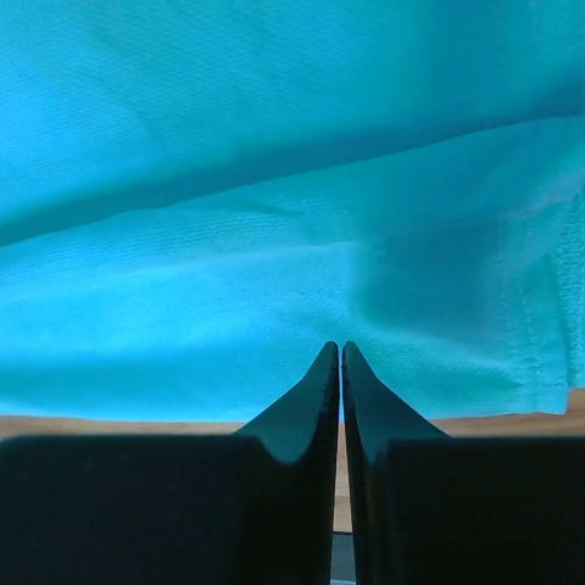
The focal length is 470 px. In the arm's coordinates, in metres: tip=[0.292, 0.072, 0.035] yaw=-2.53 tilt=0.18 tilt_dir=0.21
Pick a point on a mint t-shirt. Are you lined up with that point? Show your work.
Mint t-shirt: pixel (447, 280)
Going straight down, the gripper lands at: (347, 326)
Offset right in the image: about 0.030 m
Offset up in the image: about 0.023 m
Image right, in the arm's axes = (cos(yaw), sin(yaw)) = (cos(-2.53), sin(-2.53)) = (-0.819, -0.574)
Image up, in the arm's axes = (-sin(yaw), cos(yaw)) = (0.574, -0.819)
Move = offset right * image right + offset up * image up = 0.030 * (-0.819, -0.574) + 0.023 * (0.574, -0.819) = (-0.011, -0.036) m
Goal = tip + move = (0.292, 0.072) + (-0.011, -0.036) = (0.281, 0.036) m
Length of the move = sqrt((-0.011)^2 + (-0.036)^2) = 0.038 m
Lined up (within 0.02 m)? 0.038 >= 0.02, so no
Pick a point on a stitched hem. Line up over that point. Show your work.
Stitched hem: pixel (569, 280)
Going straight down, the gripper lands at: (347, 326)
Offset right in the image: about 0.063 m
Offset up in the image: about 0.029 m
Image right, in the arm's axes = (cos(yaw), sin(yaw)) = (cos(-2.53), sin(-2.53)) = (-0.819, -0.574)
Image up, in the arm's axes = (-sin(yaw), cos(yaw)) = (0.574, -0.819)
Move = offset right * image right + offset up * image up = 0.063 * (-0.819, -0.574) + 0.029 * (0.574, -0.819) = (-0.035, -0.060) m
Goal = tip + move = (0.292, 0.072) + (-0.035, -0.060) = (0.257, 0.012) m
Length of the move = sqrt((-0.035)^2 + (-0.060)^2) = 0.069 m
Already lined up (within 0.02 m)? 0.069 >= 0.02, so no
